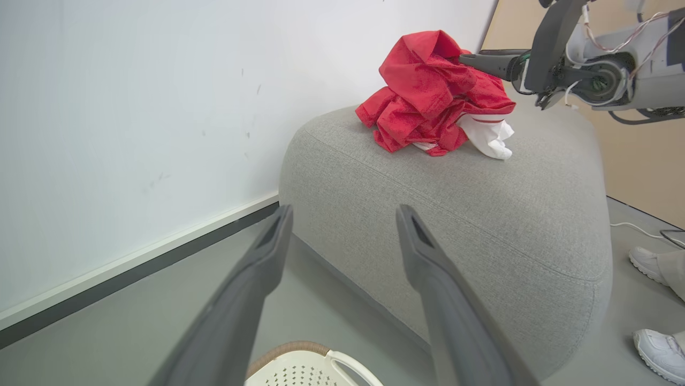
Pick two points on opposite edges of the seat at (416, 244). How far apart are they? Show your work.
Real size ≈ 58.6 cm
Edge pixels: (295, 252), (609, 233)
Size in the image = sqrt((609 - 295)^2 + (252 - 233)^2) = 315 px
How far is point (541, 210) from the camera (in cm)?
34.1
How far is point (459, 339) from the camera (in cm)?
6.3
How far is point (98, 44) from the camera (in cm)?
31.2
